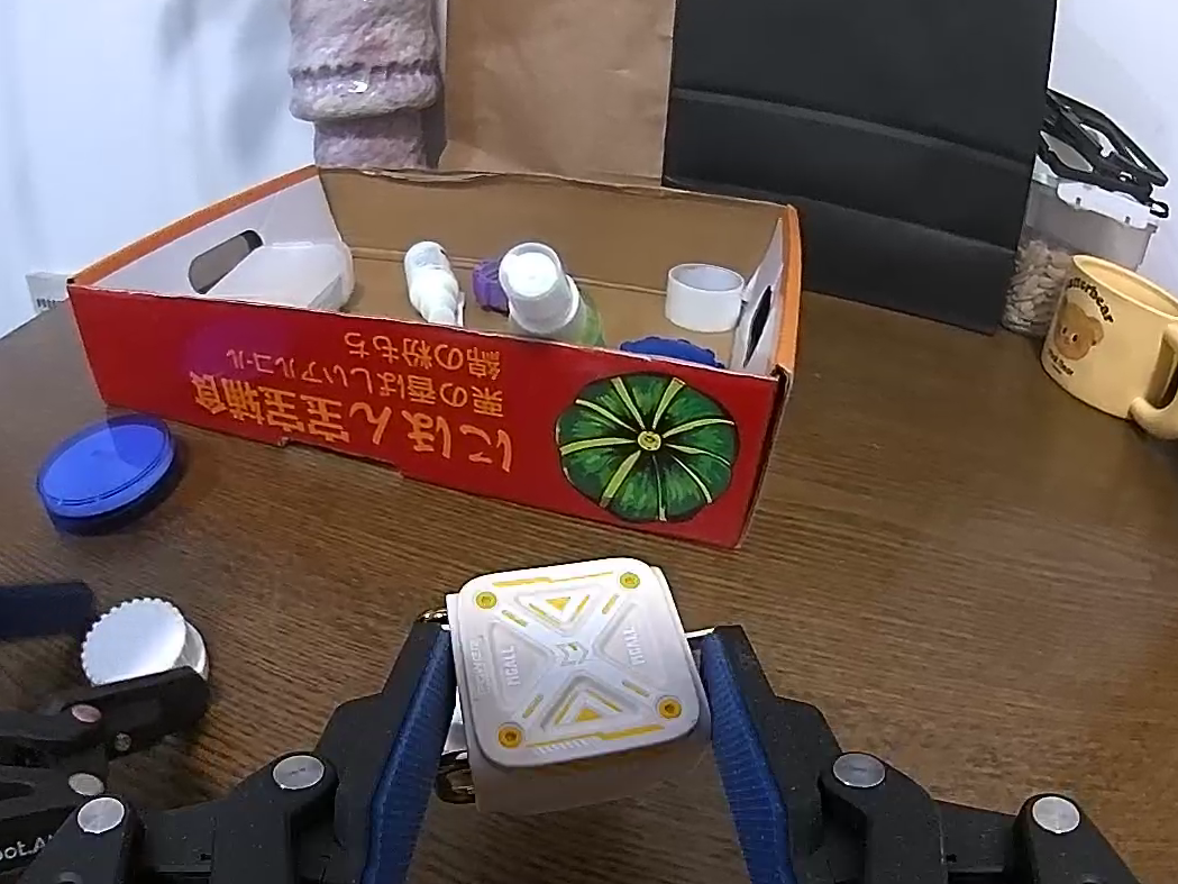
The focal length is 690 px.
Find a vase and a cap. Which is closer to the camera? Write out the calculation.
Vase: at (361, 9), depth ≈ 43.9 cm
Cap: at (541, 293), depth ≈ 18.4 cm
Comparison: 18.4 < 43.9
Closer to the camera: cap
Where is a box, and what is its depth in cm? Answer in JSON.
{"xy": [478, 410], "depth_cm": 23.0}
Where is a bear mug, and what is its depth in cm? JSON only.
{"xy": [1115, 344], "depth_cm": 31.9}
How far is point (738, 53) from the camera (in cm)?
38.9
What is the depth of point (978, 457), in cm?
29.4
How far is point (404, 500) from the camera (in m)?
0.254
